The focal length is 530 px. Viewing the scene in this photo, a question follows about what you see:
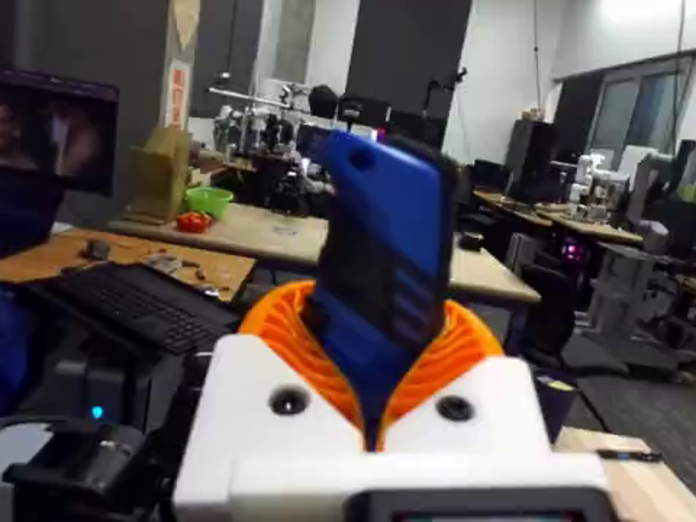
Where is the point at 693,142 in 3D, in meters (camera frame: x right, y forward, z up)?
(3.088, 4.663, 1.058)

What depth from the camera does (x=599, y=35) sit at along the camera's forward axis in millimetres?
6093

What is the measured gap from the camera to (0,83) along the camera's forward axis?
5.741 feet

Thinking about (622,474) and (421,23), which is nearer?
(622,474)

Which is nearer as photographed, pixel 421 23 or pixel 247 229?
pixel 247 229

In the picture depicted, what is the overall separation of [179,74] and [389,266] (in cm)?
372.9

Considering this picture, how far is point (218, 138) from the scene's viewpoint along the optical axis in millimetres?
5544

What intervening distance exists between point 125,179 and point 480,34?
5386 millimetres

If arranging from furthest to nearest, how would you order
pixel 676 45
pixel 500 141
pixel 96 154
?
pixel 500 141
pixel 676 45
pixel 96 154

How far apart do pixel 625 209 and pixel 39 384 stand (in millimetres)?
4304

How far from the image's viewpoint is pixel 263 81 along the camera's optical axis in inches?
241.00

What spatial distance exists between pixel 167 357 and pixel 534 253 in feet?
12.959

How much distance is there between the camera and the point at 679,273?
3.812 m

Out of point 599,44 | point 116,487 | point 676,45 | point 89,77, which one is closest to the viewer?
point 116,487

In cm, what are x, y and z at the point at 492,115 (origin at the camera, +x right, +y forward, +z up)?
(183.7, 669.9, 186.0)

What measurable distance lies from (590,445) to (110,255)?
1495 mm

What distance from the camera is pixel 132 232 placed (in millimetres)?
2151

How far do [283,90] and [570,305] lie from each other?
4.591m

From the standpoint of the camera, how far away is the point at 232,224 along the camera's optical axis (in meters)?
2.671

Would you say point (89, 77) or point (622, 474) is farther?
point (89, 77)

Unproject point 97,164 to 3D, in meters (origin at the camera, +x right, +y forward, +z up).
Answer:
(-0.850, 1.813, 0.329)

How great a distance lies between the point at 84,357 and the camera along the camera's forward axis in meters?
1.540

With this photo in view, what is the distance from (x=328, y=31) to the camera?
21.822ft
